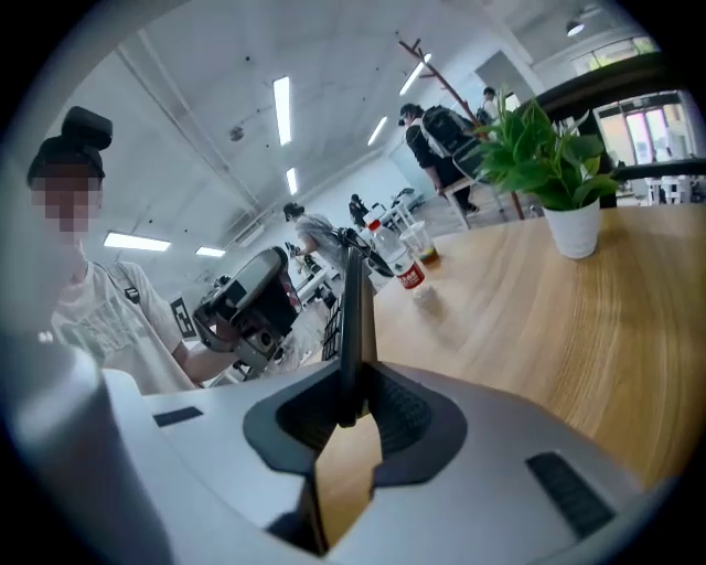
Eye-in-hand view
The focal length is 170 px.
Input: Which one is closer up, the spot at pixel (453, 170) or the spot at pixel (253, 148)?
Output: spot at pixel (453, 170)
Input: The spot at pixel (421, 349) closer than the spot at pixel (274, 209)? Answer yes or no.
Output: Yes.
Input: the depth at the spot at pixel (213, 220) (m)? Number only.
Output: 3.55
